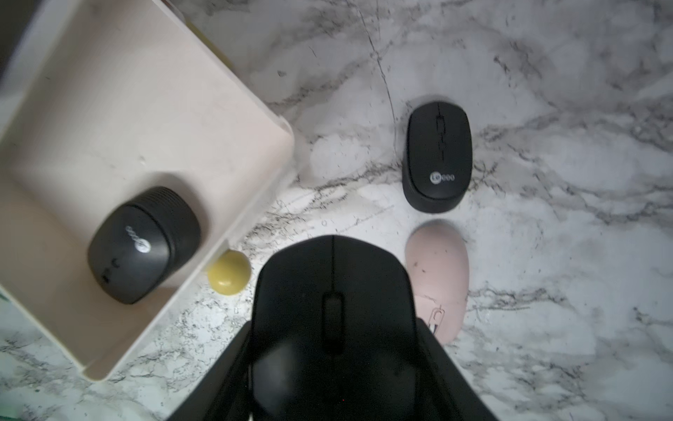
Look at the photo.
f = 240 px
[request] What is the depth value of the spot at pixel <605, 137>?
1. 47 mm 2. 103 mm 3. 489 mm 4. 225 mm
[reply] 4
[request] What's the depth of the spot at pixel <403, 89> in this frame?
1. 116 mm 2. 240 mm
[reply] 2
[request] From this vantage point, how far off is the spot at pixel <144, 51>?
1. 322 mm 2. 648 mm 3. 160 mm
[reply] 3
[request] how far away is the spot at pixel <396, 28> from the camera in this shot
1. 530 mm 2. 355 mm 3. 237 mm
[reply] 3
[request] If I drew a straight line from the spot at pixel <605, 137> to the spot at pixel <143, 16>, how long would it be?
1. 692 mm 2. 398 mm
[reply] 2
